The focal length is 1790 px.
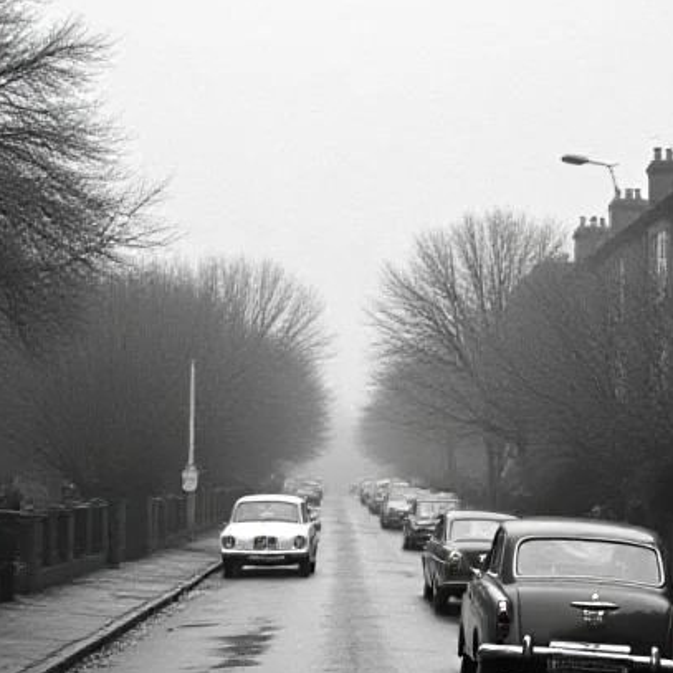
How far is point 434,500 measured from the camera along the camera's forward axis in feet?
159

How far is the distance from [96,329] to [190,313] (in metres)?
13.9

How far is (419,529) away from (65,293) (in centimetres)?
1998

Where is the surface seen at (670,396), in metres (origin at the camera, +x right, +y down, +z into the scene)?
(5.32, 0.95, 28.39)

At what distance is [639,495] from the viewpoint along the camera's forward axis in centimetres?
3254

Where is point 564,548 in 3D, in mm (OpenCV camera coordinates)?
(1945, 1801, 15304)

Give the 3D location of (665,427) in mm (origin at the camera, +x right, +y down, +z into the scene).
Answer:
(5192, 1436, 28177)

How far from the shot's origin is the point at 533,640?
46.5 ft

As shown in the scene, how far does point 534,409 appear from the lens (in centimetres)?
3734

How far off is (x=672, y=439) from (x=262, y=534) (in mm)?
10869

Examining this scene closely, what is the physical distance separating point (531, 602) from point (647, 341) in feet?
54.2

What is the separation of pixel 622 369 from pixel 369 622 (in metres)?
8.64

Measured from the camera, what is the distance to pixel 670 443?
28.4 metres

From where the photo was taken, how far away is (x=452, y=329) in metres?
66.5

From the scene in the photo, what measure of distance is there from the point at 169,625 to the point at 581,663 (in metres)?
11.5

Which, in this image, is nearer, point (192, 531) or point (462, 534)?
point (462, 534)

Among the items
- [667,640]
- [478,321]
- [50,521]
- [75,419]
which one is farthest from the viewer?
[478,321]

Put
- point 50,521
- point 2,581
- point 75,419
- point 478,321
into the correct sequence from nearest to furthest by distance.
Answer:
point 2,581
point 50,521
point 75,419
point 478,321

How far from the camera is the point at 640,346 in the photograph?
30545 millimetres

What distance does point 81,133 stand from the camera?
29.3 meters

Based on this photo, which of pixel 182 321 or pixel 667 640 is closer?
pixel 667 640

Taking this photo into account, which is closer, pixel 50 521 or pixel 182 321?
pixel 50 521

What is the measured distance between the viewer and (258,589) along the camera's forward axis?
3284cm
